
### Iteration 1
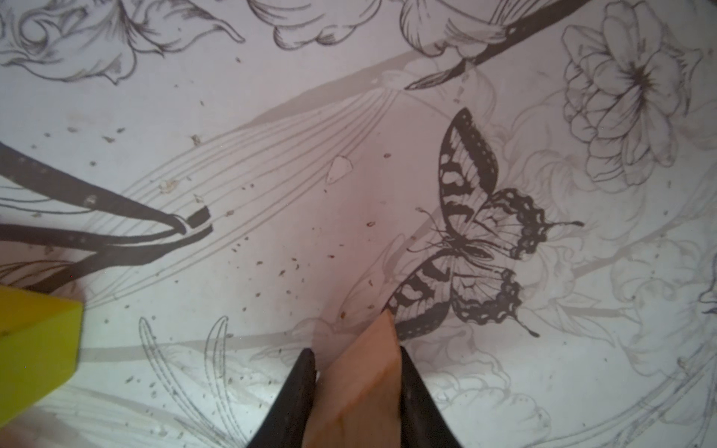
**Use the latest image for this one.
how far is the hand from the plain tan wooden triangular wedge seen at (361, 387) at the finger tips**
Roughly 2 cm.


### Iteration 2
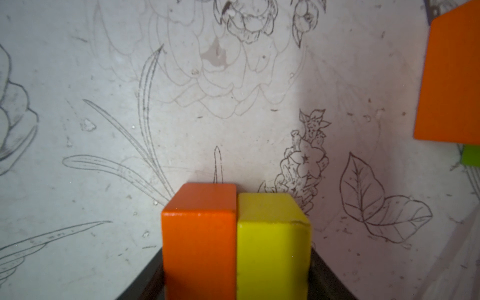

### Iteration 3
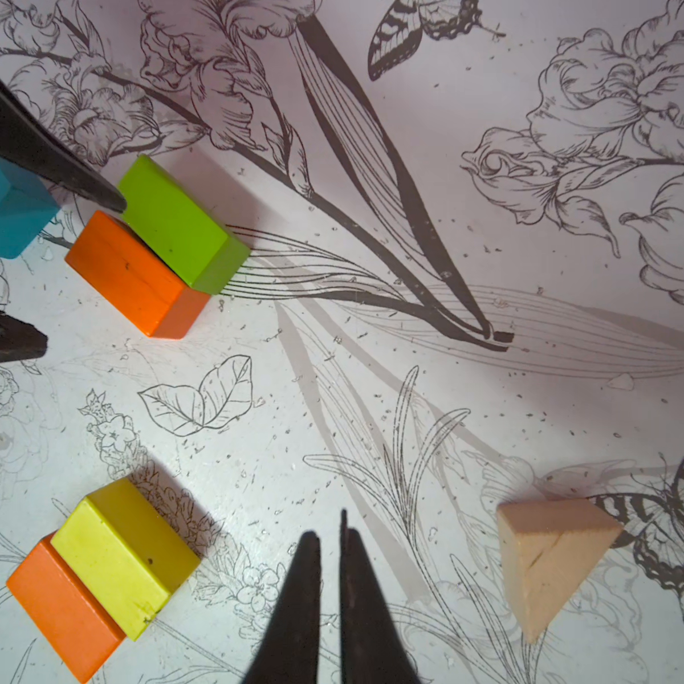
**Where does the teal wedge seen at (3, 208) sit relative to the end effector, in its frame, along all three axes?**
Left by 17 cm, up by 5 cm and forward by 14 cm.

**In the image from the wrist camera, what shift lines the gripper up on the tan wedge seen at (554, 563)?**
Right by 9 cm and down by 6 cm.

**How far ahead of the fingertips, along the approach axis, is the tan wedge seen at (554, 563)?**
Roughly 4 cm.

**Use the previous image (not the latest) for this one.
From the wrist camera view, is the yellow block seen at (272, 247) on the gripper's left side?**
No.


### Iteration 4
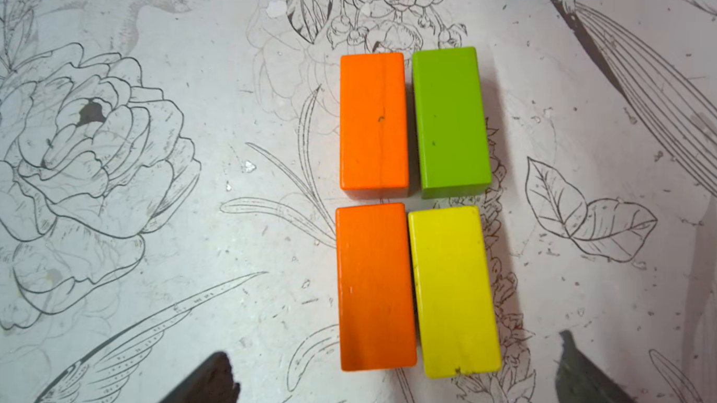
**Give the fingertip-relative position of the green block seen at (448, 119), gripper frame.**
Right by 2 cm, up by 4 cm and forward by 9 cm.

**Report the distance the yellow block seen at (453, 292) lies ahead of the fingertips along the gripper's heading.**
Roughly 4 cm.


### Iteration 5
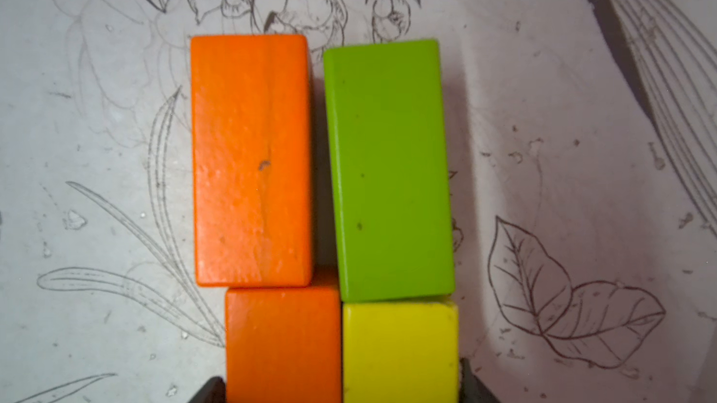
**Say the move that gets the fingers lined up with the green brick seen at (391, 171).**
Right by 1 cm and up by 6 cm.


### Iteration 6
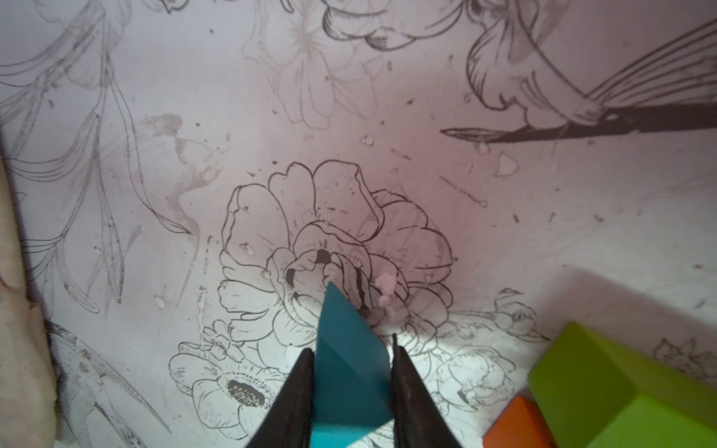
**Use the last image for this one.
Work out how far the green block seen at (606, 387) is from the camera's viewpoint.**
Roughly 7 cm.

